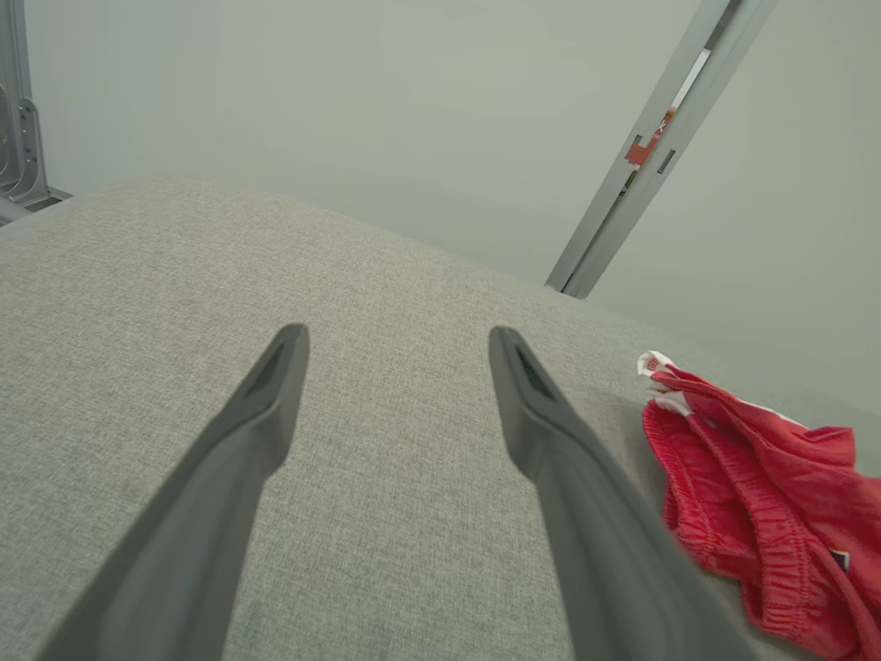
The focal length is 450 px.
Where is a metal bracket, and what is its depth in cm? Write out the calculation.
Pixel: (3, 173)
Endpoints: (2, 89), (2, 184)
Size in pixels = 184 - 89 = 95 px
True size ≈ 17.6 cm
Distance = focal length × true size / size in pixels = 450 × 17.6 / 95 = 83.4 cm
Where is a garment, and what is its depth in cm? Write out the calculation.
Pixel: (798, 526)
Endpoints: (724, 575), (852, 470)
Size in pixels = √((852 - 724)² + (575 - 470)²) = 166 px
True size ≈ 7.4 cm
Distance = focal length × true size / size in pixels = 450 × 7.4 / 166 = 20.1 cm
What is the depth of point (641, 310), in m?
0.742
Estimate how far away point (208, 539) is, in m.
0.061
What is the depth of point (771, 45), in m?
0.529
